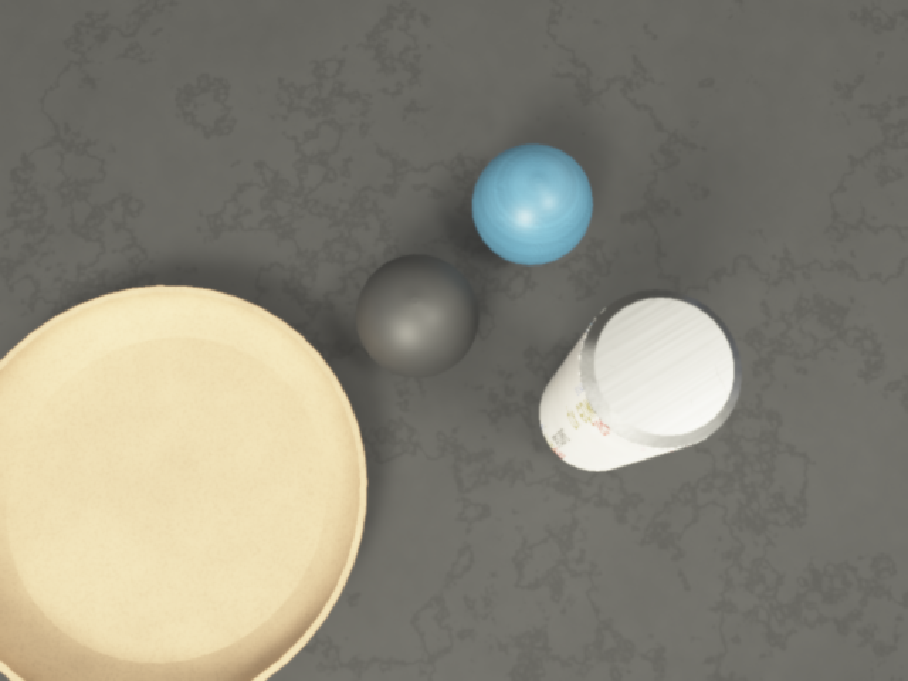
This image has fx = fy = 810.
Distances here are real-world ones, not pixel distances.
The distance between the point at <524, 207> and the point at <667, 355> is 12 cm.
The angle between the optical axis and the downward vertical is 12°.
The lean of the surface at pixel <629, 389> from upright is 90°.
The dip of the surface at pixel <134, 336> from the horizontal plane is 23°.
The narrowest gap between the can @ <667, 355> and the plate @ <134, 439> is 8 cm.
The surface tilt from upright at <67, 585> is 90°.
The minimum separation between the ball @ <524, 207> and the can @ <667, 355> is 5 cm.
